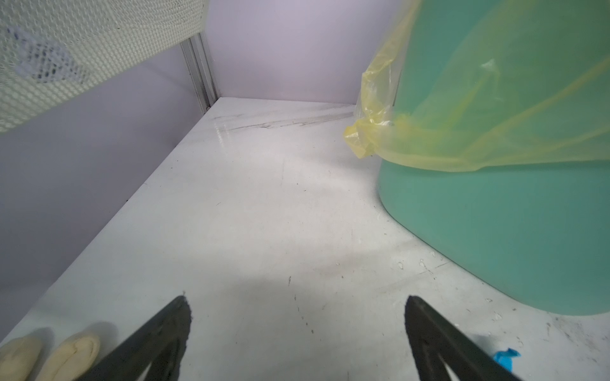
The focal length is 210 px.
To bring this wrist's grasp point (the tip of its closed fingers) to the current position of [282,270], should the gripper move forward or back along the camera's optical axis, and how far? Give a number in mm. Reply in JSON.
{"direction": "forward", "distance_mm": 93}

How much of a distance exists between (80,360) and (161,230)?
0.344 ft

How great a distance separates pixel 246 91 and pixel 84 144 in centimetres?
27.6

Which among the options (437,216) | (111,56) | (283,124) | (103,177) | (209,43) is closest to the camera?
(111,56)

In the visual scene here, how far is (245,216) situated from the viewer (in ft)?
0.75

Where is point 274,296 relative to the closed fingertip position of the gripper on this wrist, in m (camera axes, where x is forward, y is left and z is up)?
(0.079, 0.019, -0.031)

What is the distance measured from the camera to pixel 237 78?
428 mm

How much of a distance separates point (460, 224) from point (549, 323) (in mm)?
87

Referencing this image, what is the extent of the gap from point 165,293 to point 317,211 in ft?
0.50

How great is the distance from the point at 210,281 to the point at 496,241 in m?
0.22

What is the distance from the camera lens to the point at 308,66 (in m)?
0.39

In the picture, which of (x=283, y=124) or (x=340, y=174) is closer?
(x=340, y=174)

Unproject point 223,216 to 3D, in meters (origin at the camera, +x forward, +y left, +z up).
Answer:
(0.231, 0.082, -0.029)

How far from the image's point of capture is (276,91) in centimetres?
43.1

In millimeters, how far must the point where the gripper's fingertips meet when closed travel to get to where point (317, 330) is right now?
79

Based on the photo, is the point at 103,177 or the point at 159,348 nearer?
the point at 159,348

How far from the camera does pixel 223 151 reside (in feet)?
1.02

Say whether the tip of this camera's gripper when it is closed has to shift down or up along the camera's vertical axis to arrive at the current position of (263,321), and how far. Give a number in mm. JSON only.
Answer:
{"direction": "down", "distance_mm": 43}

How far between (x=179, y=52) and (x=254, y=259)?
1.266ft

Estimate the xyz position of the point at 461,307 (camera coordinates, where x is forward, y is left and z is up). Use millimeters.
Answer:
(162, -122, -85)

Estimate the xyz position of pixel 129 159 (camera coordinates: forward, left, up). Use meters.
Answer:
(0.293, 0.232, 0.036)

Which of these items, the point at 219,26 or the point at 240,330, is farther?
the point at 219,26

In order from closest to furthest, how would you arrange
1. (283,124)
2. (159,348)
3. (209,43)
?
(159,348)
(283,124)
(209,43)

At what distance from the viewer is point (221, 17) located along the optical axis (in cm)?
36.7

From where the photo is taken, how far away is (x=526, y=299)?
0.15 meters

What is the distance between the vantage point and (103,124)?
0.856 feet

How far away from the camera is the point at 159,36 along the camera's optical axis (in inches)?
6.50
